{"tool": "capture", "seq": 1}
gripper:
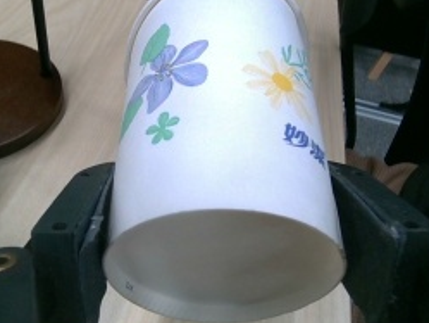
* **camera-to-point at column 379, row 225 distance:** 0.071 meters
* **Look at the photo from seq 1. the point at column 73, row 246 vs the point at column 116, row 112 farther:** the point at column 116, row 112
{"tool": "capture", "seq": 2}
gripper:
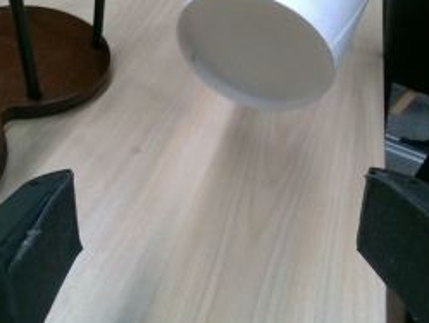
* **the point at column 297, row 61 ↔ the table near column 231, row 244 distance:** 0.101 meters
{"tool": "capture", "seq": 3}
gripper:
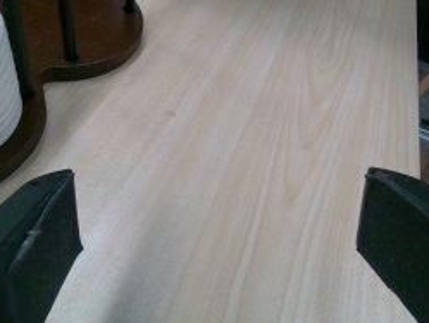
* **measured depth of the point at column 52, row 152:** 0.179 meters
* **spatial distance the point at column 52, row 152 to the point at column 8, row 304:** 0.130 meters
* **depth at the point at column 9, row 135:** 0.166 meters
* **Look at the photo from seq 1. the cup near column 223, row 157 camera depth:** 0.066 meters
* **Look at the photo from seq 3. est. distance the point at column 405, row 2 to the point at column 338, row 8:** 0.089 meters
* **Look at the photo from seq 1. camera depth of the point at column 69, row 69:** 0.266 meters
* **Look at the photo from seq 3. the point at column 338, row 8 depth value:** 0.345 meters
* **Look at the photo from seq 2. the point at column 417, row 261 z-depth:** 0.077 meters
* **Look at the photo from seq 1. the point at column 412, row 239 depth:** 0.066 meters
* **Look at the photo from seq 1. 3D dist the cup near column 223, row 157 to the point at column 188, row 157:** 0.006 meters
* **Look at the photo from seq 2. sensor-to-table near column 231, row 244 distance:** 0.188 meters
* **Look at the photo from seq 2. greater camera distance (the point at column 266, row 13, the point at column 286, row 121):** the point at column 286, row 121
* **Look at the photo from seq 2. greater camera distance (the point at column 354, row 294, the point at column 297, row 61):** the point at column 354, row 294
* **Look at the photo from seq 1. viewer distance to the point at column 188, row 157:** 0.067 meters
